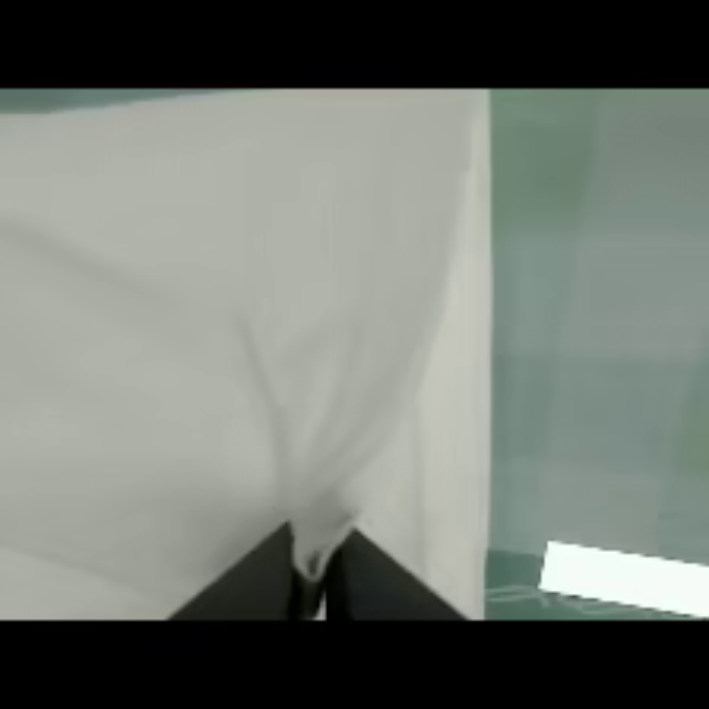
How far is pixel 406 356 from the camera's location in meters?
0.245

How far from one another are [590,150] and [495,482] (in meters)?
0.118

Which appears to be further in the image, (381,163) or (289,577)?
(381,163)

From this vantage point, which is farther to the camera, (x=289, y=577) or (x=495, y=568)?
(x=495, y=568)

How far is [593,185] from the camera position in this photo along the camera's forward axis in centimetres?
21.1

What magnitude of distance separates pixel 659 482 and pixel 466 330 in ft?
0.282

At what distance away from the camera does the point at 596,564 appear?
0.270 m

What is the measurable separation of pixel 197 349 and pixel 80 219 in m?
0.059

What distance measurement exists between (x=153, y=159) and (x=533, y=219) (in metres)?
0.122

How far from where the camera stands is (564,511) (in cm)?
26.3

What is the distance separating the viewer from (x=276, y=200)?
0.234m

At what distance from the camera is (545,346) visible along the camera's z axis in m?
0.237

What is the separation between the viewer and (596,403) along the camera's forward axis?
242 millimetres

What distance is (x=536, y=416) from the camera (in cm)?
24.8

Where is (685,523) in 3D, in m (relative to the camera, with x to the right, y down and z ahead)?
(0.132, 0.045, 0.255)

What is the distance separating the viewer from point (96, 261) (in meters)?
0.253

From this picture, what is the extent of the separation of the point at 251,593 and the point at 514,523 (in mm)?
156

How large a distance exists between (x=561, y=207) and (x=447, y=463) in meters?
0.095

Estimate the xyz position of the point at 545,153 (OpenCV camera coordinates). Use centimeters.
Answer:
(6.9, -7.0, 21.0)

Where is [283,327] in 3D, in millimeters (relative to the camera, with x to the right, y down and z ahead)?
(-8, -23, 253)
